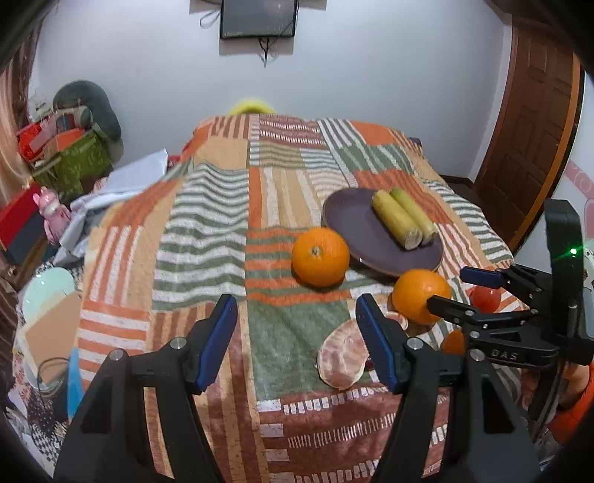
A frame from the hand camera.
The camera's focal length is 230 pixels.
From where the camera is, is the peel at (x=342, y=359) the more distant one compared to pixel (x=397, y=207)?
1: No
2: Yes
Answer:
1
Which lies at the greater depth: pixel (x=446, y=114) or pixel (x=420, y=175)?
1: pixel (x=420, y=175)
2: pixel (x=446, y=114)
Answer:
2
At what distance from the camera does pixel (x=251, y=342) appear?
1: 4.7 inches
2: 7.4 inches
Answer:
2
